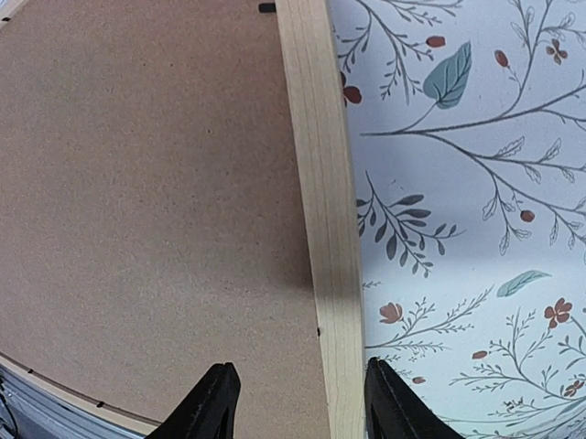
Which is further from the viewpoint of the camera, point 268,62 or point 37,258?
point 37,258

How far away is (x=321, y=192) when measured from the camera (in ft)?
0.357

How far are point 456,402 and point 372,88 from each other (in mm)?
179

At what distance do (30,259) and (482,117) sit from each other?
286mm

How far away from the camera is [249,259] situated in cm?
12.7

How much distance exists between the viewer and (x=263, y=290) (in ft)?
0.423

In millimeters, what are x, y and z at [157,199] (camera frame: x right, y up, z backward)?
(-61, 8, -130)

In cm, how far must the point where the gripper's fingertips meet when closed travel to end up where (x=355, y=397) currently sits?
5.6

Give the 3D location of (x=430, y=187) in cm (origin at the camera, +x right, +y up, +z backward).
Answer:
(5.8, 1.3, -12.4)

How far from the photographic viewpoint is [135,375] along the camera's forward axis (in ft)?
0.546

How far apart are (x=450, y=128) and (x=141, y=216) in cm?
14.3

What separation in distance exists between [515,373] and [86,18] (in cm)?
31.1

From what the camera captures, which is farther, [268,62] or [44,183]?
[44,183]

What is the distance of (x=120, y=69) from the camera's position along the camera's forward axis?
0.392 ft

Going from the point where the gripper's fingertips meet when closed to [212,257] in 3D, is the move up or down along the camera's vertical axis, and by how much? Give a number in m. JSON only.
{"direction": "up", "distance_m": 0.035}

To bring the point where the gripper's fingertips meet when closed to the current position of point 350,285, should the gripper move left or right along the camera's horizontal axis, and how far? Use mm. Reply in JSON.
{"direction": "right", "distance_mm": 20}

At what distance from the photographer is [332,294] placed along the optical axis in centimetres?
11.8

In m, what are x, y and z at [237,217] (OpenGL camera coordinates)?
(-0.023, 0.000, -0.123)

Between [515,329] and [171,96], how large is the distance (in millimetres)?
201

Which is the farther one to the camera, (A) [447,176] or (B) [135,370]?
(B) [135,370]

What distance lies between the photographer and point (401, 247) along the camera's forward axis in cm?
13.3

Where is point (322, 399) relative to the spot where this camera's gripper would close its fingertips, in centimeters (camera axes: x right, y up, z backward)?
(1.3, -3.9, -4.6)

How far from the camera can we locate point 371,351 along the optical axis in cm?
14.9

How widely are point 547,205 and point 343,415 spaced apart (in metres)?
0.142

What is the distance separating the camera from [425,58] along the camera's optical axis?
0.111 metres
